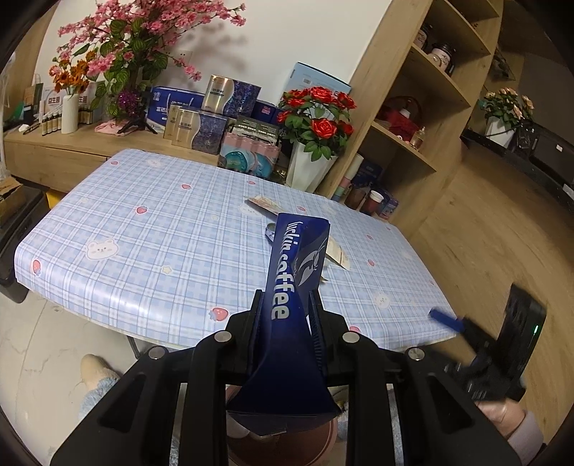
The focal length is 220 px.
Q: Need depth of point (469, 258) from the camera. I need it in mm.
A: 668 millimeters.
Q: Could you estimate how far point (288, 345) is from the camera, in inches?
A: 3 inches.
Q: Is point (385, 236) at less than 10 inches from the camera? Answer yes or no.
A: No.
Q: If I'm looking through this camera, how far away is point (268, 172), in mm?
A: 759 millimeters.
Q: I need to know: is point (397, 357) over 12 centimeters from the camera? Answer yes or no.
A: No.
